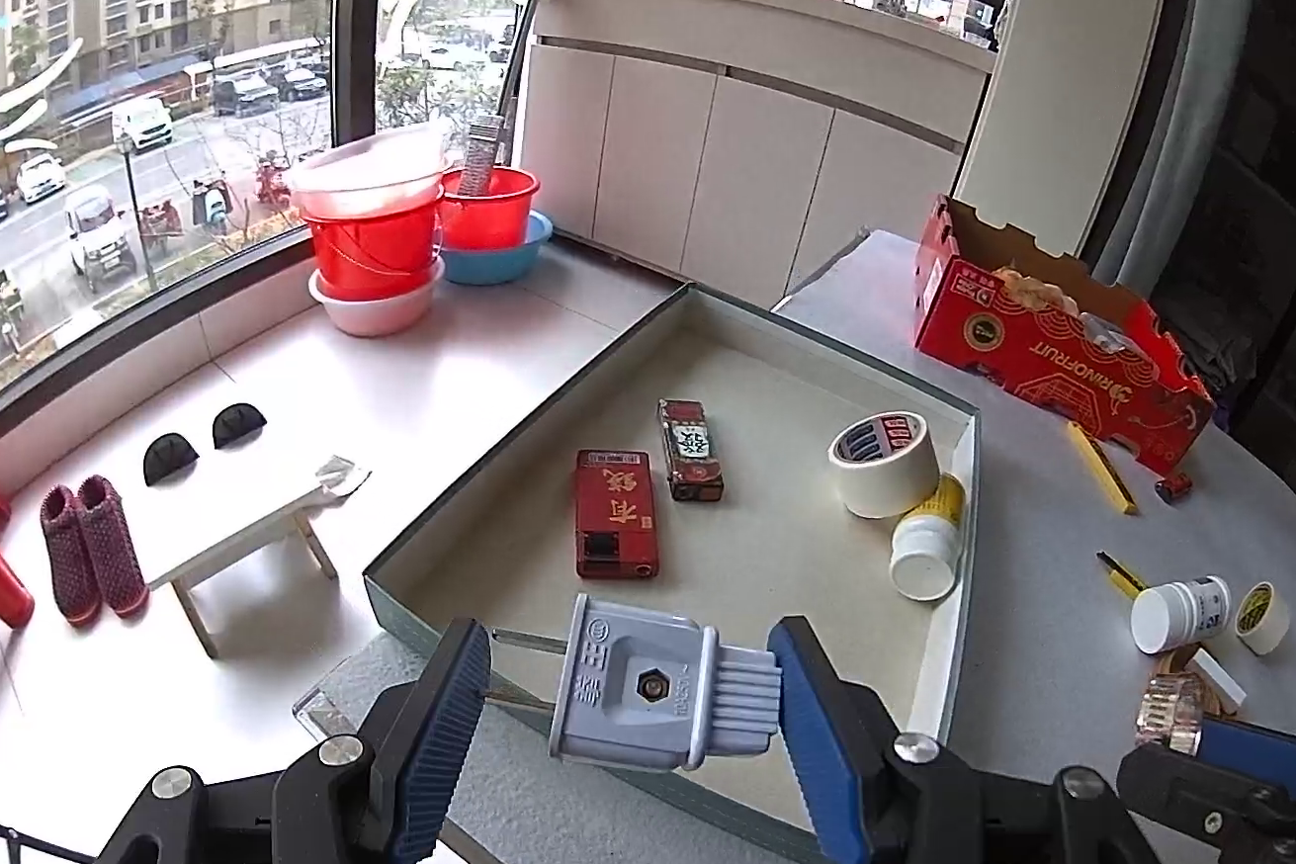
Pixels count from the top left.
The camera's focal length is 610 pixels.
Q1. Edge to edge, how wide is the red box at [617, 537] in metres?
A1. 0.033

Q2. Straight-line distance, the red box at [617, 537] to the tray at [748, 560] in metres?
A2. 0.061

